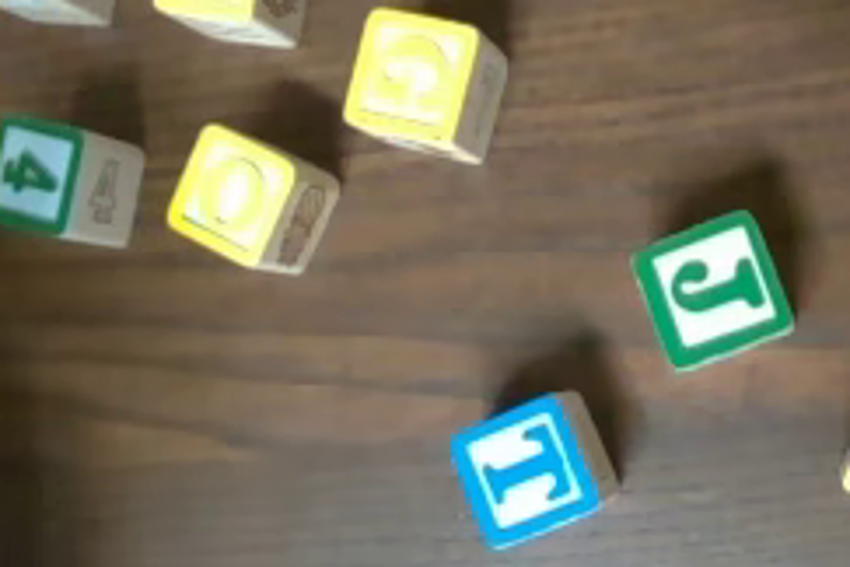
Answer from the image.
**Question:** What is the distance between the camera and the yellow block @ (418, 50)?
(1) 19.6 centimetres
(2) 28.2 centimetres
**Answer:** (2) 28.2 centimetres

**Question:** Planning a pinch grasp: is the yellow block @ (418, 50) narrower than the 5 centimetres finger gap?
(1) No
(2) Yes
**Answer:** (2) Yes

